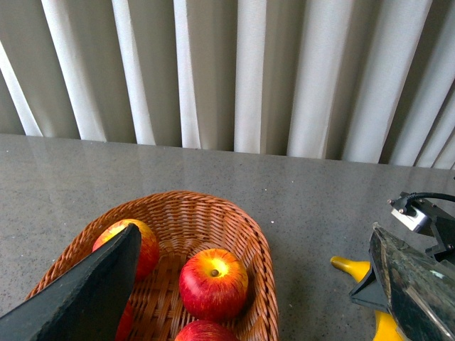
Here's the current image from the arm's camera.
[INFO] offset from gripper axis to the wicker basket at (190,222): 6 centimeters left / 20 centimeters down.
